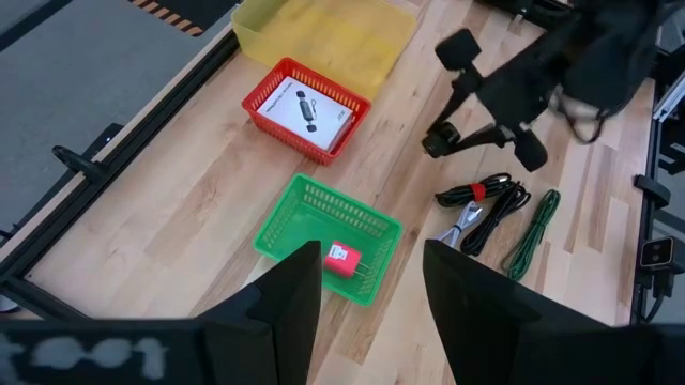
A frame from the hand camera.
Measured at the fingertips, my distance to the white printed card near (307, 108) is 43.0 cm.
